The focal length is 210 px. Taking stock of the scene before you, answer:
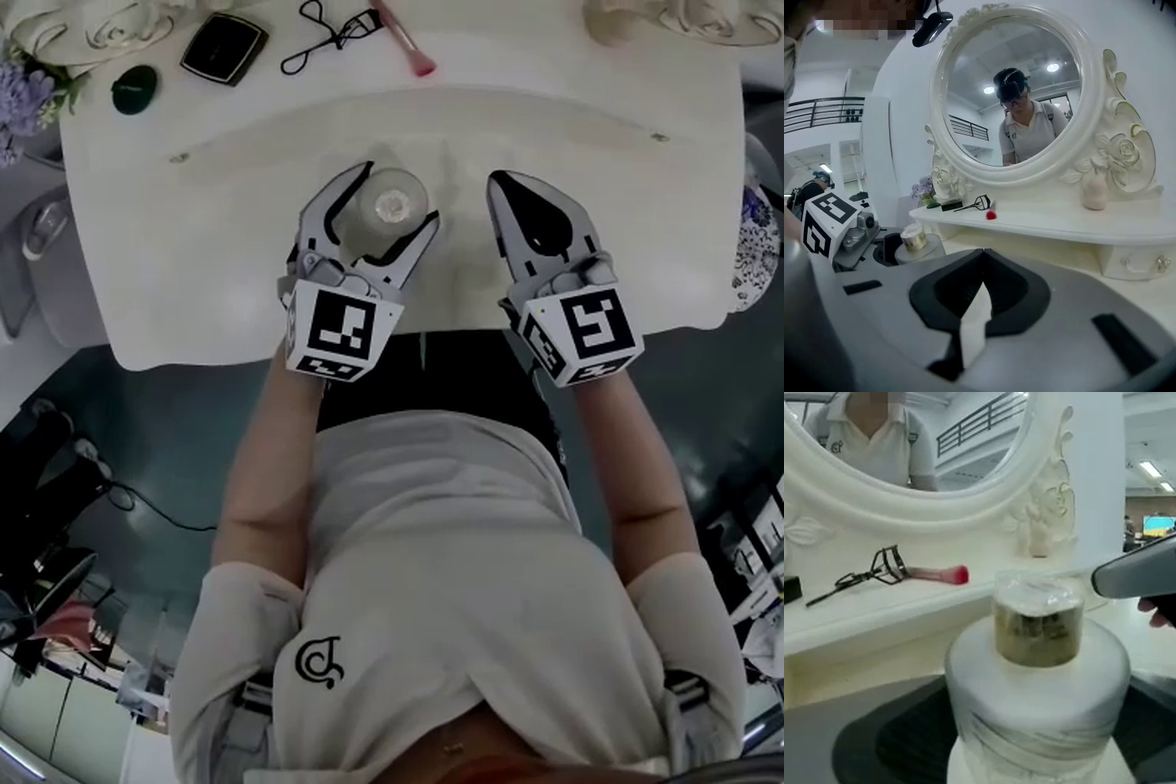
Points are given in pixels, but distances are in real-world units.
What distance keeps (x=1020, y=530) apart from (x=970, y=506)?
114mm

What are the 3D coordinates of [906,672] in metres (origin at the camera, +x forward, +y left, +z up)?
(0.224, 0.079, -0.089)

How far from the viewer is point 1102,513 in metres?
0.539

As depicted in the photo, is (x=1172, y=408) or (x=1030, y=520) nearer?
(x=1030, y=520)

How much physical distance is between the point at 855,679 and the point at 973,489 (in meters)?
0.269

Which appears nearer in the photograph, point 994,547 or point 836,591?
point 836,591

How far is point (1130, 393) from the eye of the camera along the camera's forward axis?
143.0 cm

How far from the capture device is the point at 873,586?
193 millimetres

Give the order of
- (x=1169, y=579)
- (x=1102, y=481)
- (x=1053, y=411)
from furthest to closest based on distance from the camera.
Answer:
(x=1102, y=481) > (x=1053, y=411) > (x=1169, y=579)

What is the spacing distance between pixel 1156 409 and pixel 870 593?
9.646ft

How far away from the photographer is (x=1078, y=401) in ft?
1.205

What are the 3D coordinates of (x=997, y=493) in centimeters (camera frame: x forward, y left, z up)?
(29.7, -2.1, 14.0)

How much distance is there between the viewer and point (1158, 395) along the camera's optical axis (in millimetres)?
1201

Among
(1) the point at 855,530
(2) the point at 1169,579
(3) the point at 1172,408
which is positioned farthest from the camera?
(3) the point at 1172,408

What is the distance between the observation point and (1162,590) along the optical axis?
3.94 inches

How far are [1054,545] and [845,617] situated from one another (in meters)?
0.372

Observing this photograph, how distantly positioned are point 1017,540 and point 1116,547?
21.48 inches

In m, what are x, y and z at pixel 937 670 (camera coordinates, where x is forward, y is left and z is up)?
(0.227, 0.047, -0.089)

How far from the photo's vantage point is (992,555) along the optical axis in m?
0.333

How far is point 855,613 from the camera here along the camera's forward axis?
14.5cm

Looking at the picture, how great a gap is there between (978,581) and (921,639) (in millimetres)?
130

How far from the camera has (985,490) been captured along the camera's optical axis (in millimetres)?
286
